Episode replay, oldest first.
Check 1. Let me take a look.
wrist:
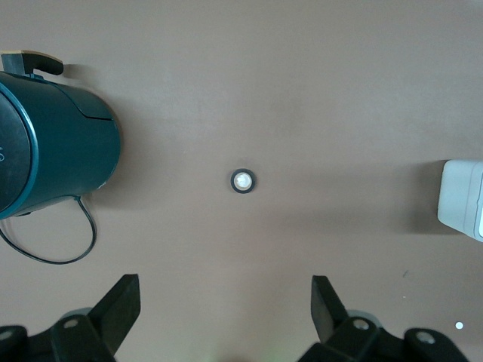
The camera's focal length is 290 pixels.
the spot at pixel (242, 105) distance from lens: 61.4 cm
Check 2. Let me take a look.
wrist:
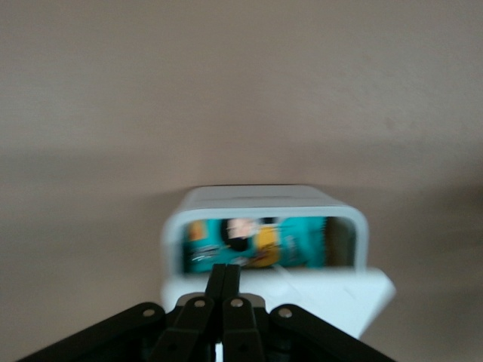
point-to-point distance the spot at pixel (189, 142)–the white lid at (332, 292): 19.9 cm
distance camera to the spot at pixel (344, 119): 31.3 cm
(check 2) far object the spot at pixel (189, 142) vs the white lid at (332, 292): the spot at pixel (189, 142)
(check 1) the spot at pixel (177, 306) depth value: 69.0 cm
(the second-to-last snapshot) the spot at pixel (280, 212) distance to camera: 64.9 cm
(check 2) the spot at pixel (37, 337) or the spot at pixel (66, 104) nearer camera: the spot at pixel (66, 104)
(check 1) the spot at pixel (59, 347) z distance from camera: 9.7 cm
